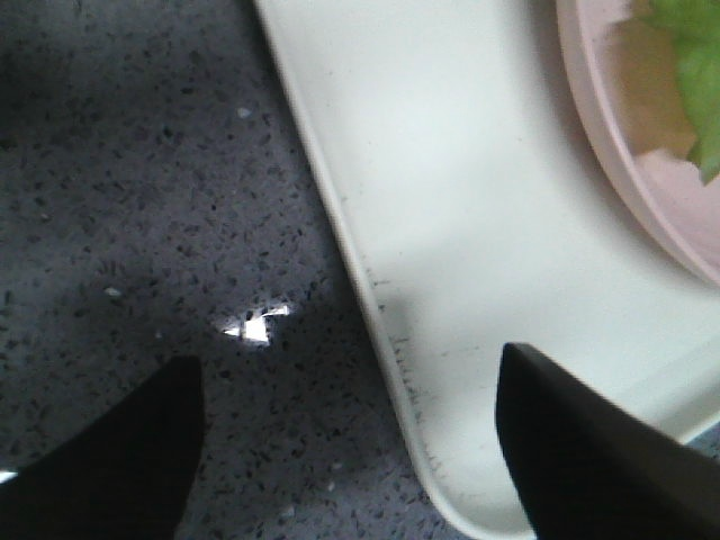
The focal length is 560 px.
The lettuce leaf: still ahead of the fingertips after they advance 50 mm in the direction they face?
Answer:
yes
From the end effector's own viewpoint, up or down to point at the lettuce leaf?
Answer:
up
hmm, the lettuce leaf... left of my hand or right?
Answer:
right
